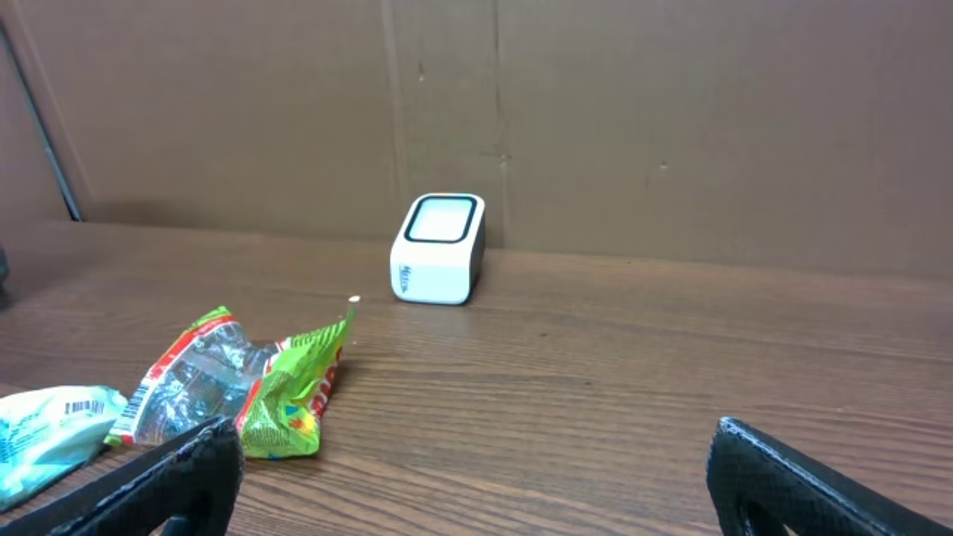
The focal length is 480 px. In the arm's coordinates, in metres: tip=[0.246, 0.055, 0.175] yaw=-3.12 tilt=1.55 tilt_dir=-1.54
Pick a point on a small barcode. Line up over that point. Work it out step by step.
Small barcode: pixel (94, 407)
Spot straight below the gripper: below the picture
Offset right in the picture ~ -0.283 m
Offset up in the picture ~ 0.194 m
Picture right, in the arm's axes = (cos(yaw), sin(yaw)) = (cos(-3.12), sin(-3.12)) = (-1.000, -0.022)
Picture up, in the arm's axes = (-sin(yaw), cos(yaw)) = (0.022, -1.000)
Move = offset right * picture right + offset up * picture up = -0.283 * (-1.000, -0.022) + 0.194 * (0.022, -1.000) = (0.287, -0.188) m
New position = tip + move = (0.246, 0.055) + (0.287, -0.188) = (0.533, -0.133) m
Distance to move = sqrt(0.287**2 + (-0.188)**2) = 0.343 m
Lined up to begin with (within 0.02 m)? 0.343 >= 0.02, so no
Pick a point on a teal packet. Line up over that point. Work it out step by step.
Teal packet: pixel (57, 419)
Spot straight below the gripper: below the picture
Offset right in the picture ~ -0.298 m
Offset up in the picture ~ 0.179 m
Picture right, in the arm's axes = (cos(yaw), sin(yaw)) = (cos(-3.12), sin(-3.12)) = (-1.000, -0.022)
Picture up, in the arm's axes = (-sin(yaw), cos(yaw)) = (0.022, -1.000)
Move = offset right * picture right + offset up * picture up = -0.298 * (-1.000, -0.022) + 0.179 * (0.022, -1.000) = (0.302, -0.172) m
New position = tip + move = (0.246, 0.055) + (0.302, -0.172) = (0.548, -0.117) m
Distance to move = sqrt(0.302**2 + (-0.172)**2) = 0.348 m
Lined up to begin with (within 0.02 m)? 0.348 >= 0.02, so no
